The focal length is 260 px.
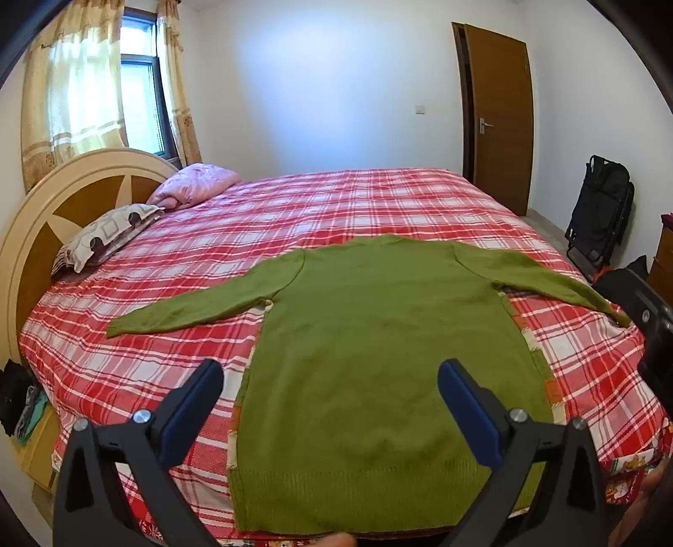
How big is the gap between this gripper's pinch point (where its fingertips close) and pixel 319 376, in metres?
0.188

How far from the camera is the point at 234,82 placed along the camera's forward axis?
5.819 ft

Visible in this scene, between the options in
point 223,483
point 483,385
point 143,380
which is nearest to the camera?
point 223,483

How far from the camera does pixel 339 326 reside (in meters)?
0.370

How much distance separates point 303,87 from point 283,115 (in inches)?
13.13

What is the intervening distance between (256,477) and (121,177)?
170.0cm

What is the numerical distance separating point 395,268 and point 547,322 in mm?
307

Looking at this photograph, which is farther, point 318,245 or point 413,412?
point 318,245

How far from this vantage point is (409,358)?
310 millimetres

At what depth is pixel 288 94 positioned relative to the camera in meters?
1.868

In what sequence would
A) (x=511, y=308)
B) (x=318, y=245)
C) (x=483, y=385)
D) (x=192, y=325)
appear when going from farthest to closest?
(x=318, y=245), (x=192, y=325), (x=511, y=308), (x=483, y=385)

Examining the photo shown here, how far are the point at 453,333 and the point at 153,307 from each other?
0.565 meters

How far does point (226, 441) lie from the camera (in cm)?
23.6

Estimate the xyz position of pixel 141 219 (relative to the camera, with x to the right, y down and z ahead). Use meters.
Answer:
(-0.923, -0.334, 0.987)

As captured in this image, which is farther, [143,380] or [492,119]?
[492,119]

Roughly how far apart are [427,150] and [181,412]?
2.590 meters

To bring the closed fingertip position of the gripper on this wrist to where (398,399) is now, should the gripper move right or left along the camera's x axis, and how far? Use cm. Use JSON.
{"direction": "right", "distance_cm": 7.9}

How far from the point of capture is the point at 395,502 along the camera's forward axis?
18.3 centimetres

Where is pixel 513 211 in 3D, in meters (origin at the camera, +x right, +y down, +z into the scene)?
(2.015, -0.831, 2.199)

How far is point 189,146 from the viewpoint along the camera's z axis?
162.4 cm

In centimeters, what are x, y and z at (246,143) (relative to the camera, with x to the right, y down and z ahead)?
(-81.4, -140.2, 214.7)

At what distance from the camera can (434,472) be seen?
197 mm

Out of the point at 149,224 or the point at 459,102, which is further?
the point at 459,102

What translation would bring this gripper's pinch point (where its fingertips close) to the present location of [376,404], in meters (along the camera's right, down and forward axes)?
(0.053, 0.098, 0.136)

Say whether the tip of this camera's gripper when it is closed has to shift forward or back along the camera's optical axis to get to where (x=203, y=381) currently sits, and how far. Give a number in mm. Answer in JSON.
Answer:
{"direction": "back", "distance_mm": 40}

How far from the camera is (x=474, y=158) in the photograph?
1.974 metres

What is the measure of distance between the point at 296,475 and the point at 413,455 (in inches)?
4.79
